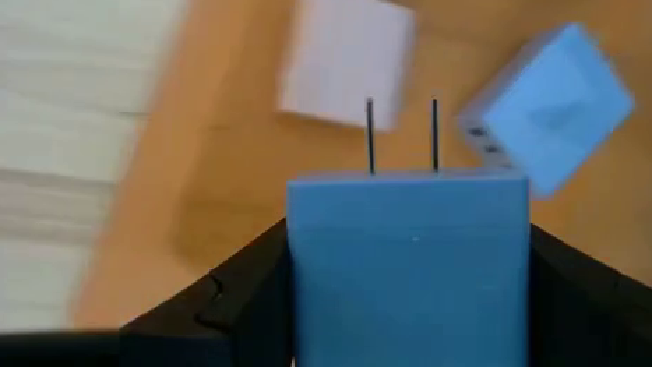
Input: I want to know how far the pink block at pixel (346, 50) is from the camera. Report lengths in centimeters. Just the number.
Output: 15.0
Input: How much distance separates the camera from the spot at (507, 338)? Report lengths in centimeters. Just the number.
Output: 7.4
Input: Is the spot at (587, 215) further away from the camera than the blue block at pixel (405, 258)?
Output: Yes
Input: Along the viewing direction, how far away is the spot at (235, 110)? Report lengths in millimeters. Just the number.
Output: 177
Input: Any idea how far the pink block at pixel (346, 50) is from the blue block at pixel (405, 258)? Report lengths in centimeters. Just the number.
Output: 9.5
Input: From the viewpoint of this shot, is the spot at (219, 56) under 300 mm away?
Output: Yes
